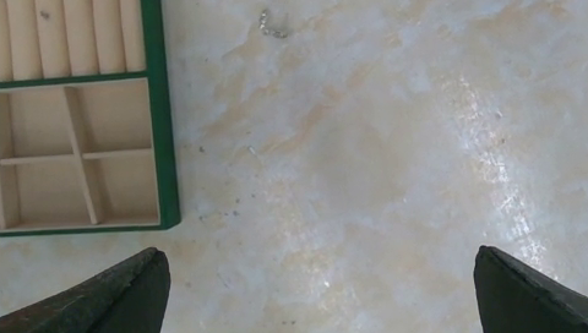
How far off is the spot at column 325, row 239 from whoever took this picture in centimeters? Roughly is fine. Answer in JSON. Answer: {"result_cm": 32}
What's the camera depth reading for the spot at column 194, row 213 in centimeters? Roughly is fine. Answer in JSON. Answer: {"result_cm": 33}
Distance of the spot at column 540, row 154 from the lens in centimeters? Roughly is fine. Answer in JSON. Answer: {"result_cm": 30}
